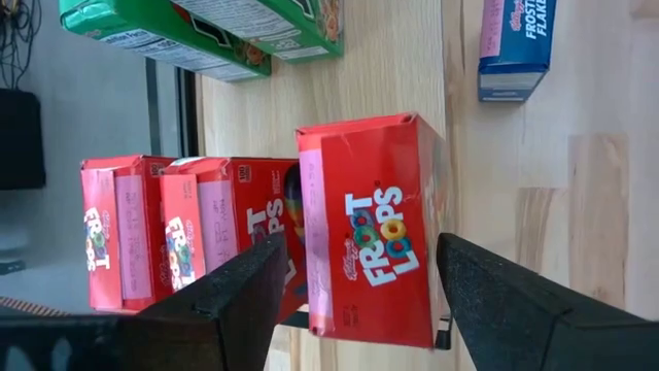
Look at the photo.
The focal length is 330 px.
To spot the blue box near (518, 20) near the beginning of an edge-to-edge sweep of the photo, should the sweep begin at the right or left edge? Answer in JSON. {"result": "right"}
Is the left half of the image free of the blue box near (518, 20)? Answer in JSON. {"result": "yes"}
